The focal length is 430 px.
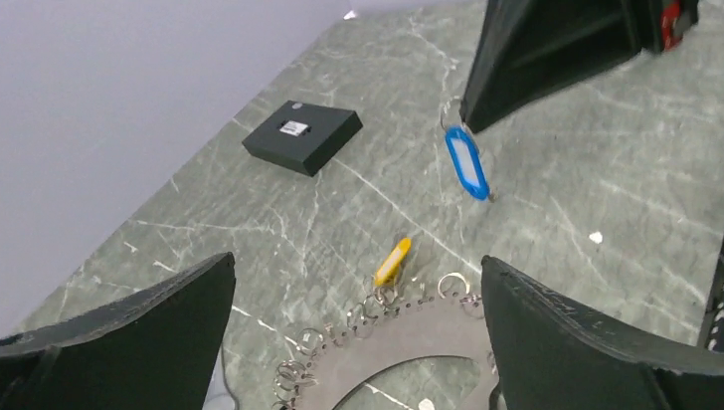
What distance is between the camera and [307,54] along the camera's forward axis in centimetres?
84.0

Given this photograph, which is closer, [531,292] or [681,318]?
[531,292]

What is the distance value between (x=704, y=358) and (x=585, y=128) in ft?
1.233

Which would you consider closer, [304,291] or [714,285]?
[714,285]

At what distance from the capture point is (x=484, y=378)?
0.278 metres

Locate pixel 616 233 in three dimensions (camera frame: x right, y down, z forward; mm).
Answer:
(187, 21, 309)

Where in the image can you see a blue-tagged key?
[467,161]

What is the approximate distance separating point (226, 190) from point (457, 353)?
417 millimetres

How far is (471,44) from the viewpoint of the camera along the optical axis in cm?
59.5

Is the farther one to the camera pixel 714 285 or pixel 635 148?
pixel 635 148

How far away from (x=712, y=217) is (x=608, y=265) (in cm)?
7.7

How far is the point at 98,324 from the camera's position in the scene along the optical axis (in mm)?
86

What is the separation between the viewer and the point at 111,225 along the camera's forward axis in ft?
2.174

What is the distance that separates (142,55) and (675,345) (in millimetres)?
741

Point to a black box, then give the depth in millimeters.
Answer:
(302, 136), 562 millimeters

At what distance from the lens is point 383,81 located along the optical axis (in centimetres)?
62.8

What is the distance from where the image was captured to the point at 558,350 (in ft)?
0.281

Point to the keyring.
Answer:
[401, 361]

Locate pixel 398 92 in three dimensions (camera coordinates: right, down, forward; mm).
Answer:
(50, -154, 589)

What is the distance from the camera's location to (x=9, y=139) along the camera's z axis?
1.828 feet
